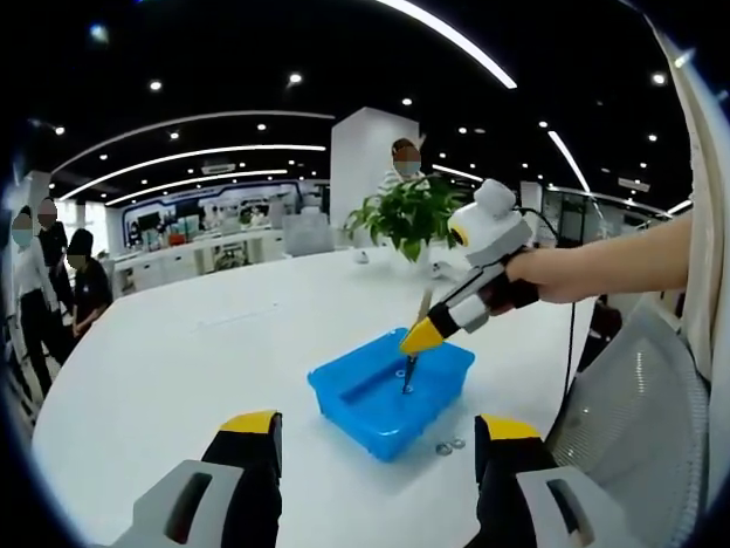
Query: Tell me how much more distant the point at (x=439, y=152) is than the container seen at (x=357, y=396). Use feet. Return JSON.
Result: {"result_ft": 13.5}
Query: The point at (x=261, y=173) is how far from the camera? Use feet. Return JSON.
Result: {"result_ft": 15.8}
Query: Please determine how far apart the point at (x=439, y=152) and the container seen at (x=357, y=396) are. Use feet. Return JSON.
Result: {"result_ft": 16.7}
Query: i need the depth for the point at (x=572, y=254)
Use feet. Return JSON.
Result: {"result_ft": 0.6}
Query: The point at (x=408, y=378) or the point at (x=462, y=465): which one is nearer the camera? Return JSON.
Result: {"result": "point at (x=462, y=465)"}
